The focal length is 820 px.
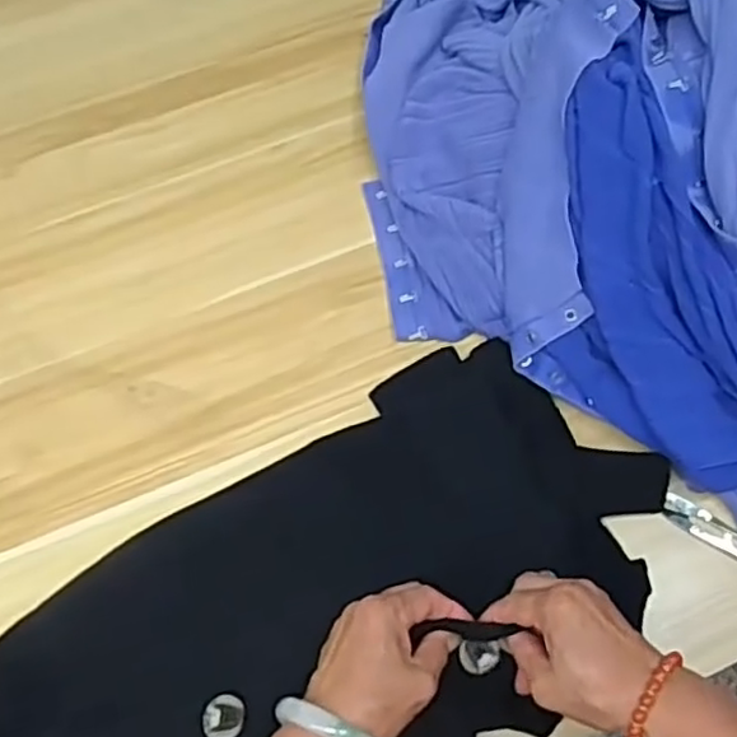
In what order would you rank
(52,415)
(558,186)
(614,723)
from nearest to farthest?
(614,723)
(558,186)
(52,415)

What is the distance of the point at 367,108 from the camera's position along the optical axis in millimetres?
774

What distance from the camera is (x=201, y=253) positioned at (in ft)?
2.534

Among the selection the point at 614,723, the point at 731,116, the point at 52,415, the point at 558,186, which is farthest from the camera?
the point at 52,415

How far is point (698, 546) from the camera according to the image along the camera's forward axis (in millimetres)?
612

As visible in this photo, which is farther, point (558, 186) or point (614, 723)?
point (558, 186)

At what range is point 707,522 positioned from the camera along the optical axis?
63.4cm

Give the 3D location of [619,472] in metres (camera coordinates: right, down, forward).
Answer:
(0.207, 0.085, 0.644)

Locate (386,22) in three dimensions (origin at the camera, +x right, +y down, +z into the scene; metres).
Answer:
(0.023, -0.336, 0.803)

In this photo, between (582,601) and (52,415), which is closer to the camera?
(582,601)

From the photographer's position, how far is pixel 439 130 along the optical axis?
0.720m

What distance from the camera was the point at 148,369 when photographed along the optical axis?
0.731 meters

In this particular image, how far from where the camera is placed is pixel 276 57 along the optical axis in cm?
83.9

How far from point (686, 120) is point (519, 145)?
0.436ft

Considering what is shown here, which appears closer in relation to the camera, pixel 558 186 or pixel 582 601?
pixel 582 601

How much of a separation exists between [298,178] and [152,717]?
18.63 inches

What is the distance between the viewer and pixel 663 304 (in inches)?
23.84

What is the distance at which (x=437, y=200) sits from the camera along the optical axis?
2.340ft

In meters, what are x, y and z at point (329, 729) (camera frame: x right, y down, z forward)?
(-0.018, 0.196, 0.448)

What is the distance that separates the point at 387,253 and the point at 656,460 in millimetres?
298

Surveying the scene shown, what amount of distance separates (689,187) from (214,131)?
0.458 meters

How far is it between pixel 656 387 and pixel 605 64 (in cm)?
25.4

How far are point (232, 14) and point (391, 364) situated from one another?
0.419 meters
